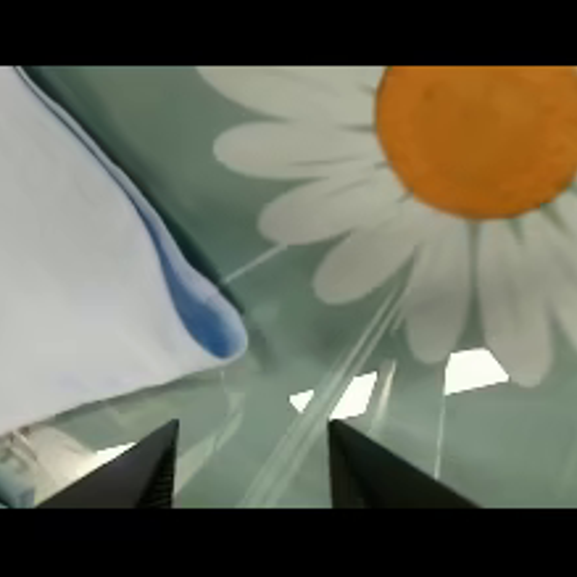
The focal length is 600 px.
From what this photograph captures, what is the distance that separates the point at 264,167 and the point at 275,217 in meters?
0.01

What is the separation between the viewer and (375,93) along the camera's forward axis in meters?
0.13

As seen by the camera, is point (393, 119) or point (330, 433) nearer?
point (393, 119)

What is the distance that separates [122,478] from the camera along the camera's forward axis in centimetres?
14.1

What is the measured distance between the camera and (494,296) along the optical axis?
15.0 cm

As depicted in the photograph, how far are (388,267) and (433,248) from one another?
14 millimetres

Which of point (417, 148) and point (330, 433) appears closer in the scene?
point (417, 148)

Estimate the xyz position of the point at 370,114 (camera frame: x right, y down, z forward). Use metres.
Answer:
(0.018, -0.038, 0.135)

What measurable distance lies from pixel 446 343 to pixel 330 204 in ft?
0.16

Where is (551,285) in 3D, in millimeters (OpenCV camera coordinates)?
(59, 0, 141)

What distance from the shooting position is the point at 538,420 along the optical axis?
168mm

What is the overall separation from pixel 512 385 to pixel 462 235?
0.159 feet

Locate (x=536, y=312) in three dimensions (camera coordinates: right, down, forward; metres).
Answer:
(0.058, 0.006, 0.147)

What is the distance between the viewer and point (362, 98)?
13.3 centimetres

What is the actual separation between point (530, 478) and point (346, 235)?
0.10 meters

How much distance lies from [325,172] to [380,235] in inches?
0.83

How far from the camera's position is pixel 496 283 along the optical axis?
14.7cm

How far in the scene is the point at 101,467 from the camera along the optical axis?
0.483 feet

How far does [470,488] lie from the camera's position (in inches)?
7.88

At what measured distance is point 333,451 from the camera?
0.19 metres
